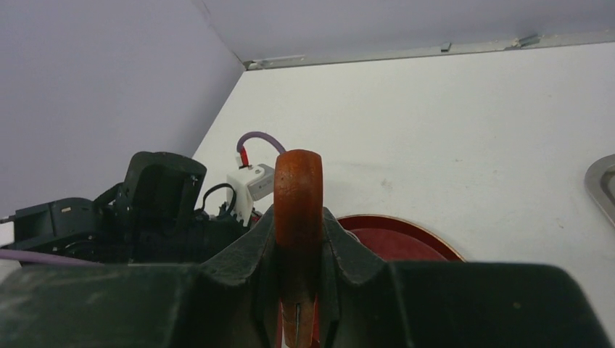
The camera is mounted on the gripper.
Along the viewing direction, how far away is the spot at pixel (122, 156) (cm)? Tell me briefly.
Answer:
The distance between the lens and the spot at pixel (122, 156) is 67.5 centimeters.
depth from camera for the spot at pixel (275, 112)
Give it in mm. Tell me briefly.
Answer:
The spot at pixel (275, 112) sits 684 millimeters from the camera.
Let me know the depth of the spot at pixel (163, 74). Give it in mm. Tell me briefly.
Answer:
The depth of the spot at pixel (163, 74) is 720 millimeters.
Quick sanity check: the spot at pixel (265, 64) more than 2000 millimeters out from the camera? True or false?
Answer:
False.
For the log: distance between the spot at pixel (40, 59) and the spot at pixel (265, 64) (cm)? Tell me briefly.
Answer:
The spot at pixel (40, 59) and the spot at pixel (265, 64) are 46.9 centimeters apart.
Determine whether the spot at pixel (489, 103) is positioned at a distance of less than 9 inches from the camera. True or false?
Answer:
False.
